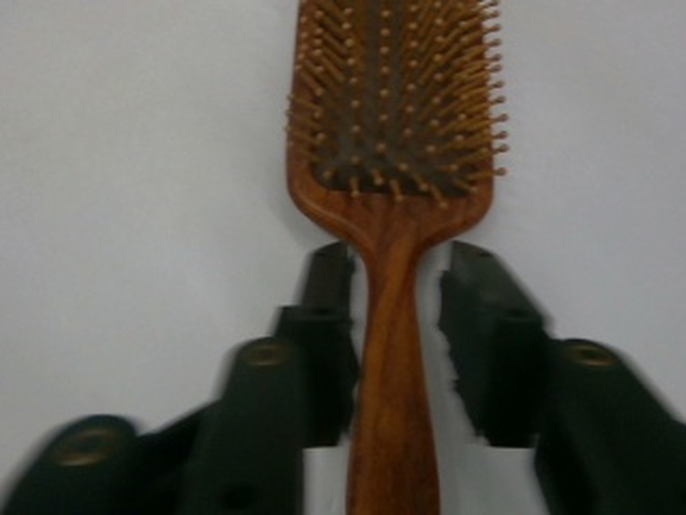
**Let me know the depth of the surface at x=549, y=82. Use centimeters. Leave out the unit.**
22.0

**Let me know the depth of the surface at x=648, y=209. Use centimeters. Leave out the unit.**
20.5

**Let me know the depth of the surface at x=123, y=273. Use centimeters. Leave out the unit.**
17.2

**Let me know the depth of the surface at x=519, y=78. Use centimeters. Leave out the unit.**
21.8

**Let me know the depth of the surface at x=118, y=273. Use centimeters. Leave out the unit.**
17.1

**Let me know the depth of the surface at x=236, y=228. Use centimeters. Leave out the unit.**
18.1

